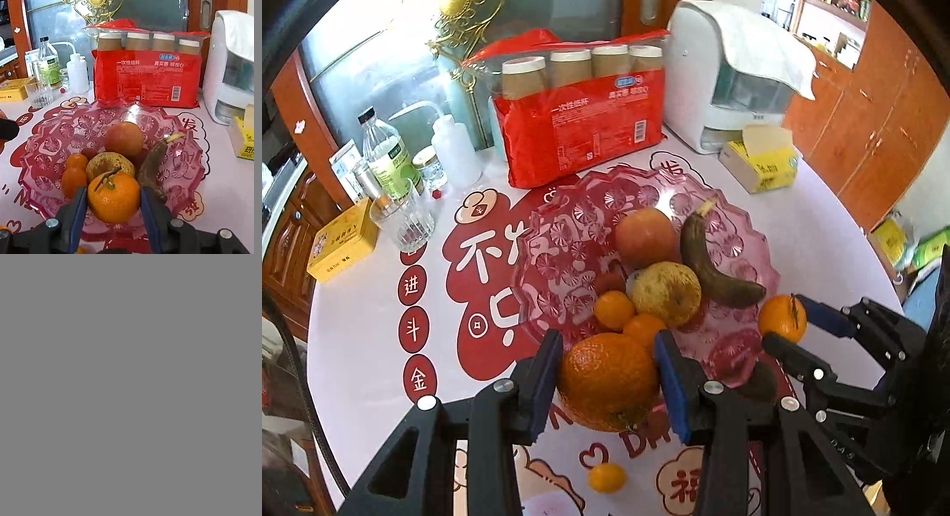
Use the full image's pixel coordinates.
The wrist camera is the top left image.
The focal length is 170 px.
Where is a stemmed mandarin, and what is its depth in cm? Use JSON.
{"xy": [113, 196], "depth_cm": 10.4}
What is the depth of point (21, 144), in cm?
36.3
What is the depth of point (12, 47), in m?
1.294
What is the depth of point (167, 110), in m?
0.435
